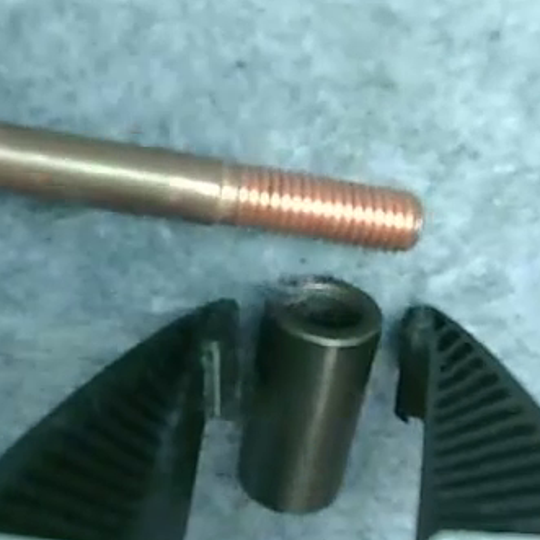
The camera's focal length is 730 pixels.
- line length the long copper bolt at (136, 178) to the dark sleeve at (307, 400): 4 cm.
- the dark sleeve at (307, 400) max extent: 4 cm.
